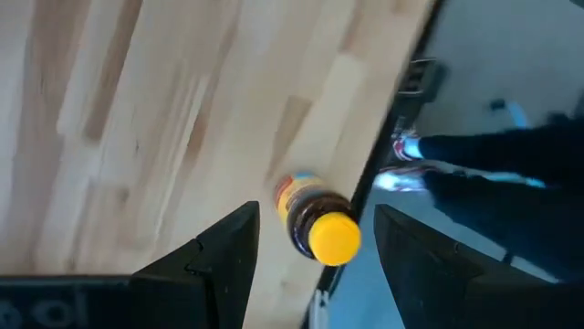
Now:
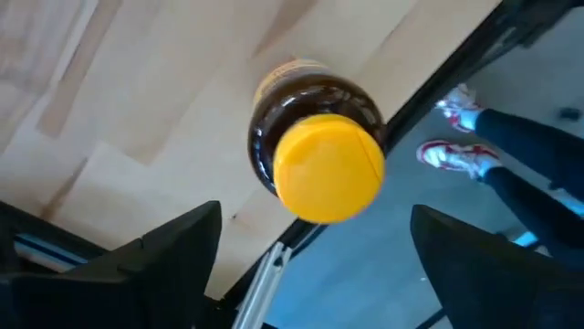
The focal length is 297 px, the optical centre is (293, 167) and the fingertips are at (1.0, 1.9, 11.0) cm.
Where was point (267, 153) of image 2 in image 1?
[303, 239]
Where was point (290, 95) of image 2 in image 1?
[304, 208]
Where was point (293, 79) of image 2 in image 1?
[303, 199]
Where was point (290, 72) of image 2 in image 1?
[298, 194]
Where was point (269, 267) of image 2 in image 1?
[317, 309]
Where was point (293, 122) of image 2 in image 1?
[310, 220]
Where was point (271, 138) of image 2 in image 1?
[302, 231]
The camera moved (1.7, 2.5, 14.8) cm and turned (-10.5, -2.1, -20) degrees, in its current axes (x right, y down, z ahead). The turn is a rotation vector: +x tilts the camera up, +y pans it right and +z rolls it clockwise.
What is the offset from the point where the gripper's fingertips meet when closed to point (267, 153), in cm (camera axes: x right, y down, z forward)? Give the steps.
Match in image 1: (303, 239)
Lens distortion: small
With the camera's turn undone = (303, 239) rotated by (10.5, 2.1, 20) degrees = (298, 185)
Disparity in y = 185 - 153 = 32 px
Pixels from centre = 185 - 167 = 18 px
Depth = (focal length · move down - pixels from centre · move ahead) / disparity = (297 · 2.5 - 18 · 14.8) / 32 = (742.5 - 266.4) / 32 = 476.1 / 32 = 14.9 cm
Right of the camera = (x - centre x) · depth / focal length = (267 - 293) · 14.9 / 297 = -1.3 cm
Down from the camera = (y - centre y) · depth / focal length = (153 - 167) · 14.9 / 297 = -0.7 cm
Offset = (right, down, depth) - fingertips = (-1.3, -0.7, 14.9) - (1.0, 1.9, 11.0) = (-2.3, -2.6, 3.9) cm
Between the fingers? no
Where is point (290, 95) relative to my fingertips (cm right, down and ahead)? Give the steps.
Match in image 1: (304, 208)
Lens distortion: small
With the camera's turn undone = (304, 208) rotated by (10.5, 2.1, 20) degrees = (309, 158)
Disparity in y = 158 - 95 = 63 px
Pixels from centre = 158 - 167 = -9 px
Depth = (focal length · move down - pixels from centre · move ahead) / disparity = (297 · 2.5 - (-9) · 14.8) / 63 = (742.5 - (-133.2)) / 63 = 875.7 / 63 = 13.9 cm
Right of the camera = (x - centre x) · depth / focal length = (290 - 293) · 13.9 / 297 = -0.1 cm
Down from the camera = (y - centre y) · depth / focal length = (95 - 167) · 13.9 / 297 = -3.4 cm
Offset = (right, down, depth) - fingertips = (-0.1, -3.4, 13.9) - (1.0, 1.9, 11.0) = (-1.1, -5.3, 2.9) cm
Between the fingers? no
